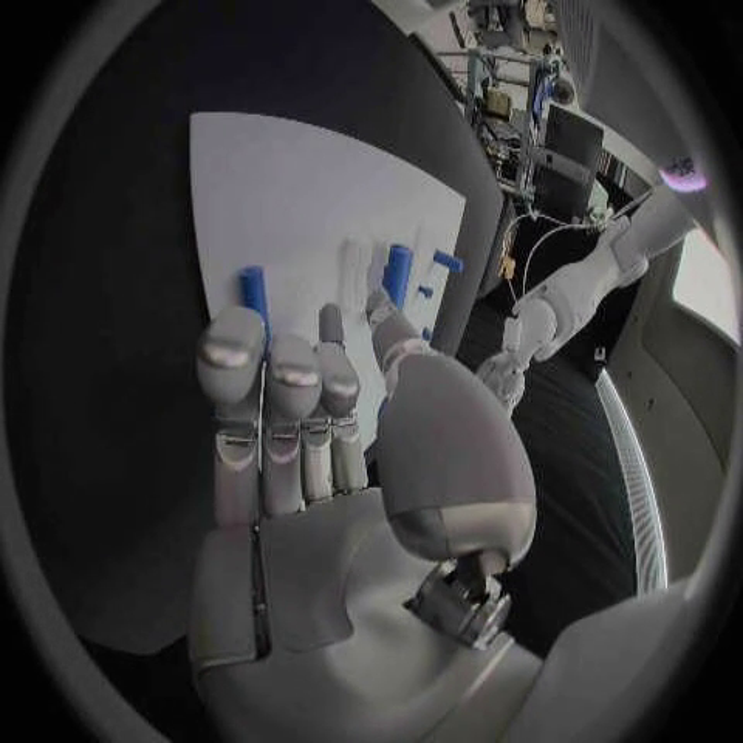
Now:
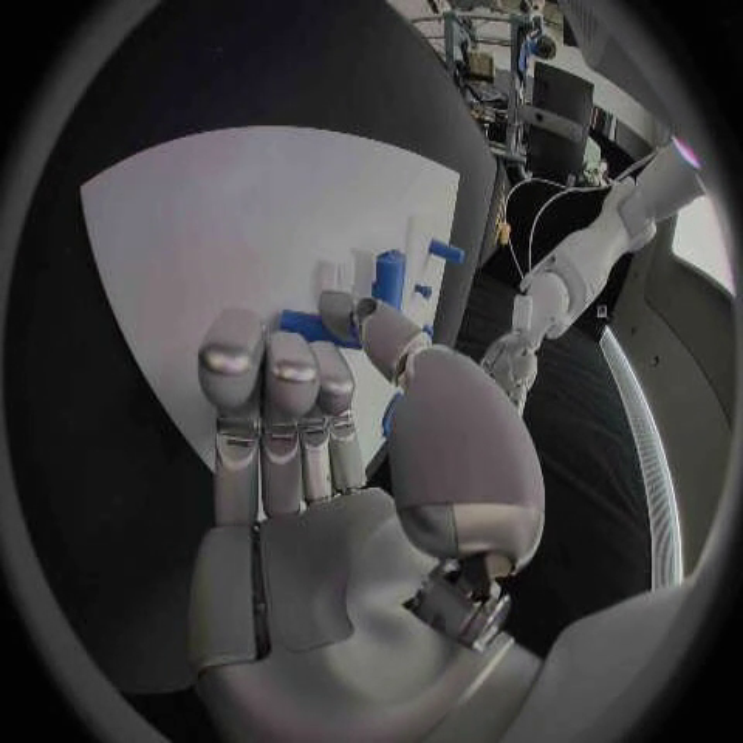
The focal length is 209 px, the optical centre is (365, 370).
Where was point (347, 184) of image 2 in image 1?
[372, 188]
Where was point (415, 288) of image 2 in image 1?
[419, 288]
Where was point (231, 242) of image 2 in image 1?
[285, 205]
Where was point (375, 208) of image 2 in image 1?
[391, 211]
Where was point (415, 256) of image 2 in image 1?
[420, 263]
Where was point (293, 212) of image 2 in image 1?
[331, 198]
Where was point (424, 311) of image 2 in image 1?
[426, 313]
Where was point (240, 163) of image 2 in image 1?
[301, 150]
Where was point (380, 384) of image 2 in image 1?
[379, 372]
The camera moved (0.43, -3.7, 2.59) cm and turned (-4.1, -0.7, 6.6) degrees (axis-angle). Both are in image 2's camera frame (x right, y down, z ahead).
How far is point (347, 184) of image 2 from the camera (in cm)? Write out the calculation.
Same point in image 1: (372, 188)
Lens distortion: too large to triangulate
Depth ≈ 11.7 cm
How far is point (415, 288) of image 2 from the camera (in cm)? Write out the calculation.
Same point in image 1: (419, 288)
Lens distortion: too large to triangulate
Depth ≈ 24.8 cm
